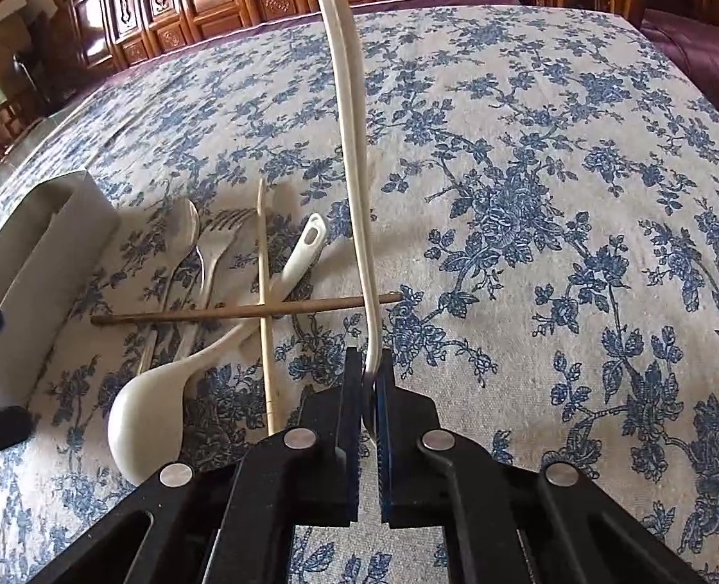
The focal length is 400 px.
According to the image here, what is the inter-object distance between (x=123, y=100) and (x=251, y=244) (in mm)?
558

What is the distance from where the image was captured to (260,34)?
55.1 centimetres

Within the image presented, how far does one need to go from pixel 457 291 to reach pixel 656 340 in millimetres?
100

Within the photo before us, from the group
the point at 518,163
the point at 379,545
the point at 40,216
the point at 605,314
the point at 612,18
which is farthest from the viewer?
the point at 612,18

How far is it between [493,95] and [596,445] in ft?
0.89

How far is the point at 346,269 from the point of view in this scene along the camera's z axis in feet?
0.67

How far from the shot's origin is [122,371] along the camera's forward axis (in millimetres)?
197

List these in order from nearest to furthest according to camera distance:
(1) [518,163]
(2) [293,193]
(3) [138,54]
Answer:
(1) [518,163] < (2) [293,193] < (3) [138,54]

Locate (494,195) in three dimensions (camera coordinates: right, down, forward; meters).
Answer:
(0.079, -0.056, 0.216)

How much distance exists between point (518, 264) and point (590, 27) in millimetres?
428

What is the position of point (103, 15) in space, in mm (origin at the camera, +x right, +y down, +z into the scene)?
(-1142, -1177, 1133)

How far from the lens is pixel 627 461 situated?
0.387 ft

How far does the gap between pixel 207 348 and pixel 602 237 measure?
21.3 cm

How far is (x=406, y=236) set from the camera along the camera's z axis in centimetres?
21.1

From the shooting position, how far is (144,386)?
16.1 cm

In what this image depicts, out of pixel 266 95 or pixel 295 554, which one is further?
pixel 266 95

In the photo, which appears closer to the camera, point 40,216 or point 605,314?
point 605,314

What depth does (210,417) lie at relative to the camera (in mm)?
171

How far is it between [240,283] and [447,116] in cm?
19.4

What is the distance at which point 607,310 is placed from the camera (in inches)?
6.21

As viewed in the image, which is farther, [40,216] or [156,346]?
[40,216]

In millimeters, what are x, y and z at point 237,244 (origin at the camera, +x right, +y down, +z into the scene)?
(-76, -29, 237)

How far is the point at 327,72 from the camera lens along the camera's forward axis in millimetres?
373
